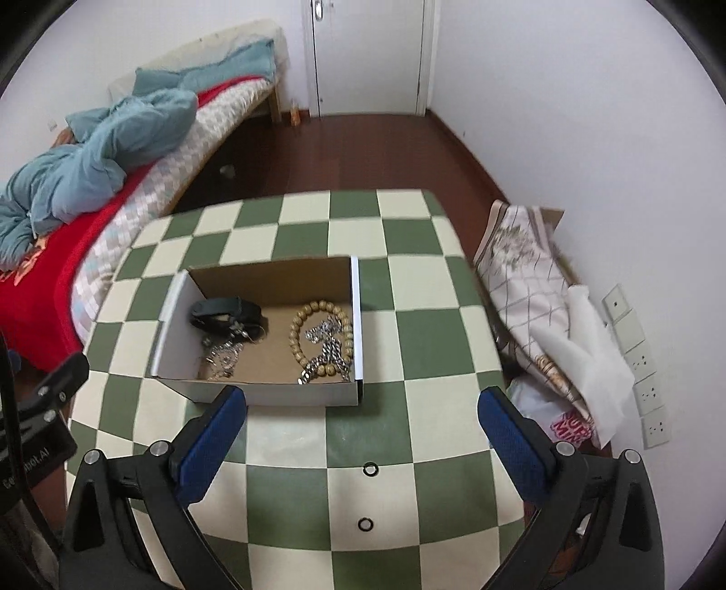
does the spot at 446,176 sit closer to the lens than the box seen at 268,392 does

no

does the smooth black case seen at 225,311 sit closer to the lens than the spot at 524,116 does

yes

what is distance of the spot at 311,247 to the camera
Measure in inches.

It's roughly 14.5 in from the lens.

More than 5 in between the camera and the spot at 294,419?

yes

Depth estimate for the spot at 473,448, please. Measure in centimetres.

It's 22.6 cm away.

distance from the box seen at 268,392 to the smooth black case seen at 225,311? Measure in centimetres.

Around 9.7 cm.

